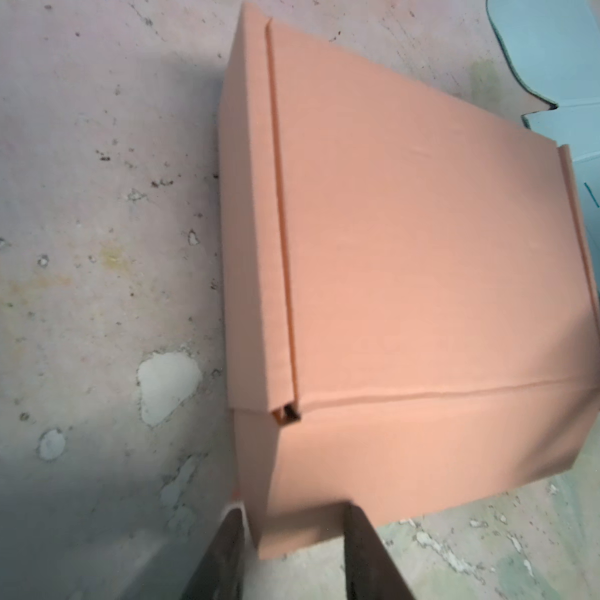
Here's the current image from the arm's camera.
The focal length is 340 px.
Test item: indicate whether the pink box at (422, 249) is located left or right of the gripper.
Right!
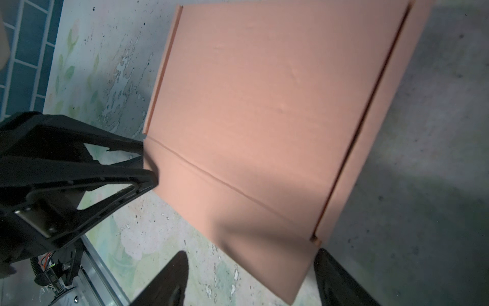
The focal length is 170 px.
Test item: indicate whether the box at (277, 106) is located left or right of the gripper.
Right!
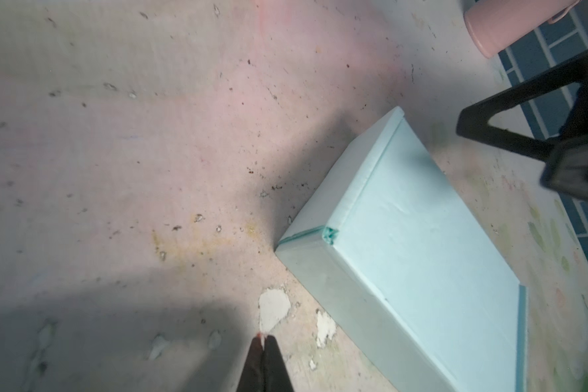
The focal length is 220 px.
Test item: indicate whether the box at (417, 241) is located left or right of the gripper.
Right!
